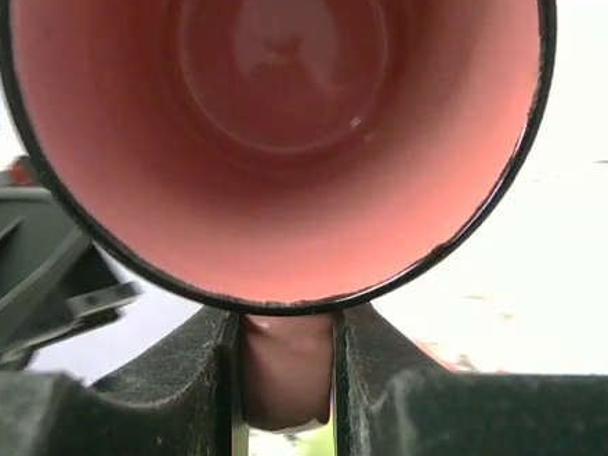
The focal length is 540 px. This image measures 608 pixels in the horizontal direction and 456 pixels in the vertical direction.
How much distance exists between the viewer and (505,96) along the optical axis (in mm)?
100

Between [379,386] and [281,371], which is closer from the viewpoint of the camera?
[379,386]

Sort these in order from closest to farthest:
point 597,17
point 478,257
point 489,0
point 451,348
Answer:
1. point 489,0
2. point 597,17
3. point 451,348
4. point 478,257

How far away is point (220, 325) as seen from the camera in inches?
4.00

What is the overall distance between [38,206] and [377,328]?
0.142 m

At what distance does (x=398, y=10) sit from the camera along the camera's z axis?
0.132 metres

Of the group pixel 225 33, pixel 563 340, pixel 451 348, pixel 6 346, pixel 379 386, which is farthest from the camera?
pixel 451 348

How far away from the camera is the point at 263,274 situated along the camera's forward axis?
0.353ft

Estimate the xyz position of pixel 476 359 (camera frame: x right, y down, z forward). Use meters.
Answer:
(0.187, 0.143, 0.587)

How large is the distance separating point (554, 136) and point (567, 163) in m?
0.038

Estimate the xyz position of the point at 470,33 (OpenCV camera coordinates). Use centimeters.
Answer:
(3.4, -4.0, 10.9)

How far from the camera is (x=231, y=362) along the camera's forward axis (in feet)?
0.301

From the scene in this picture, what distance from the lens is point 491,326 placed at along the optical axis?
1.967ft

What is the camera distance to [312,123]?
0.501 ft

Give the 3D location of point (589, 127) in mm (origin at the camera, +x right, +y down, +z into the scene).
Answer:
(334, -117, 616)

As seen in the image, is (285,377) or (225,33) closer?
(285,377)

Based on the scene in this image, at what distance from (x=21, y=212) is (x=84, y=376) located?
615 mm

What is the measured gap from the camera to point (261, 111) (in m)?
0.152

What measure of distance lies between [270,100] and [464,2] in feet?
0.203

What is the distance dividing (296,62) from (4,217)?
0.121 metres

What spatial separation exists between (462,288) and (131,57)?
1.975 feet

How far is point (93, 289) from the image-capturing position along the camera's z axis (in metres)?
0.266

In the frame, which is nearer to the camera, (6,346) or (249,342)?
(249,342)
